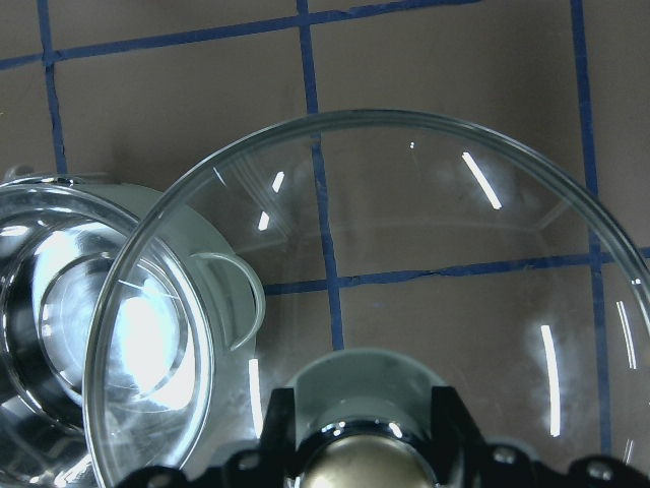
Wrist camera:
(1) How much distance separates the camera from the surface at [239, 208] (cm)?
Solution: Looks like 43.2 cm.
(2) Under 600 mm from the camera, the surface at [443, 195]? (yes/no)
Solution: Yes
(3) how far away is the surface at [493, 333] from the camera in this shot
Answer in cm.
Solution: That's 42.6 cm.
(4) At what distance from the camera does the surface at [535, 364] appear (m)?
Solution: Looks like 0.425 m.
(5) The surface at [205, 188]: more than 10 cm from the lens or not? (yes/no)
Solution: Yes
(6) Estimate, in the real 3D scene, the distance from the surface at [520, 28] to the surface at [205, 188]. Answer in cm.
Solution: Looks like 33.5 cm.
